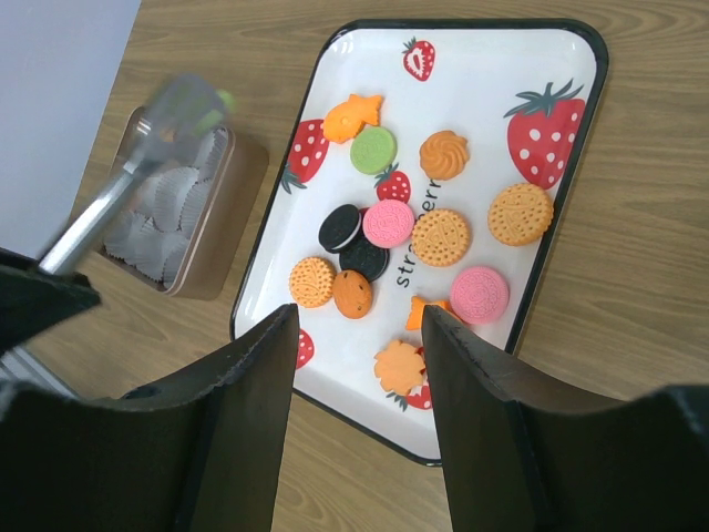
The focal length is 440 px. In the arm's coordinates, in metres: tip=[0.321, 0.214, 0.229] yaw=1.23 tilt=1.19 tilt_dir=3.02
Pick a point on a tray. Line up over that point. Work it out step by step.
Tray: at (489, 61)
Spot straight below the gripper: (491, 349)
Gap right in the picture ≈ 0.022 m
Gap up in the picture ≈ 0.234 m
Picture right, in the arm's axes = (cos(yaw), sin(yaw)) = (cos(1.23), sin(1.23)) = (0.334, 0.942)
Picture up, in the arm's axes = (-sin(yaw), cos(yaw)) = (-0.942, 0.334)
Move = gap right × picture right + gap up × picture up = 0.022 × (0.334, 0.942) + 0.234 × (-0.942, 0.334) = (-0.213, 0.099) m
Target = tip + move = (0.321, 0.214) + (-0.213, 0.099) = (0.108, 0.313) m
Distance to move = √((-0.213)² + 0.099²) = 0.235 m
Lined up already (within 0.02 m)? 0.235 ≥ 0.02, so no
